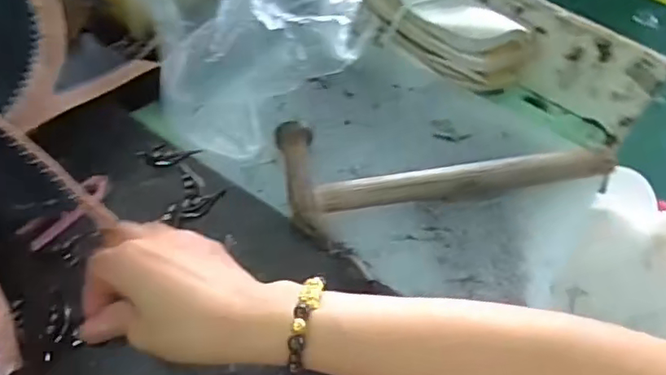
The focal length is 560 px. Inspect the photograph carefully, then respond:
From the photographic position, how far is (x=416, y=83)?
489mm

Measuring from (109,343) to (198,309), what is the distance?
0.092 meters

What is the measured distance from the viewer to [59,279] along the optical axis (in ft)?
1.199

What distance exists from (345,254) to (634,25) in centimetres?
170.4

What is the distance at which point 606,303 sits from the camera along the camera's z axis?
719mm

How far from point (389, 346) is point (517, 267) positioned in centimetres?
15.1

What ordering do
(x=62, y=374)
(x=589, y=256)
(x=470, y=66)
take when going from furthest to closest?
(x=589, y=256), (x=470, y=66), (x=62, y=374)

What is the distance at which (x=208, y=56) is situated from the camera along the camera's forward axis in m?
0.403

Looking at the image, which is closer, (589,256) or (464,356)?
(464,356)

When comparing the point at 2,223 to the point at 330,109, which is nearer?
the point at 2,223

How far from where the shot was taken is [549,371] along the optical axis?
25.2 centimetres

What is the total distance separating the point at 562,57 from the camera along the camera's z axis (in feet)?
1.598

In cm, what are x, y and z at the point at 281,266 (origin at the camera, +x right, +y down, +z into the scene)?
(-3.4, 5.2, 37.2)

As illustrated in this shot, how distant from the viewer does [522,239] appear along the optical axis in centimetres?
39.9

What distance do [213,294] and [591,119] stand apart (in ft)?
1.243

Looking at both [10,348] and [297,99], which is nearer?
[10,348]

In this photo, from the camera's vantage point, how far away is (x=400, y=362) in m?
0.277

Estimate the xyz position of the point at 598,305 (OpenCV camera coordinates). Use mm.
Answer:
(342, 152, 725)

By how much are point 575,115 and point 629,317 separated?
0.335 meters

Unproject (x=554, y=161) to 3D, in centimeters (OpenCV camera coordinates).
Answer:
(16.5, -1.9, 41.8)

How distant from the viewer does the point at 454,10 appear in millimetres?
473

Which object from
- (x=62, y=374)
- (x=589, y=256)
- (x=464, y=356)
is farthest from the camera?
(x=589, y=256)

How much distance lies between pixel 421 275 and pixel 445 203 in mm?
64
